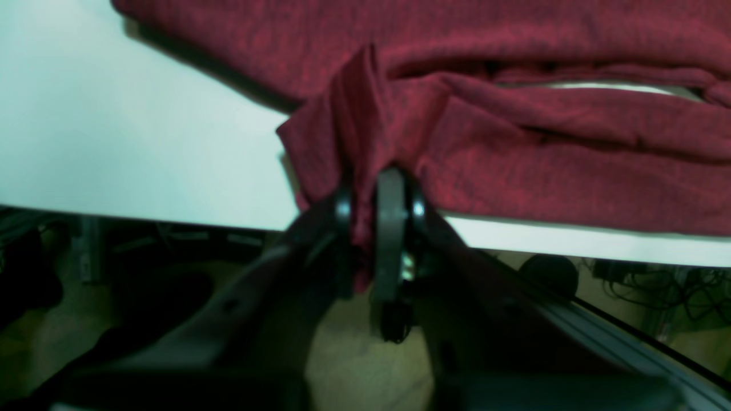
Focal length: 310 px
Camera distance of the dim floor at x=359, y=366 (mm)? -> About 1004 millimeters.
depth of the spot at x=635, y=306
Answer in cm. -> About 120.7 centimeters.
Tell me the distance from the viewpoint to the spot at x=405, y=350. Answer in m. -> About 1.014 meters.
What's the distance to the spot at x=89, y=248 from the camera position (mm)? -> About 785 millimeters.
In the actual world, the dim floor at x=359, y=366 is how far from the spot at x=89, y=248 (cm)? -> About 82.5 centimeters.
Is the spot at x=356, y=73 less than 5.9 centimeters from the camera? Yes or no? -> No.
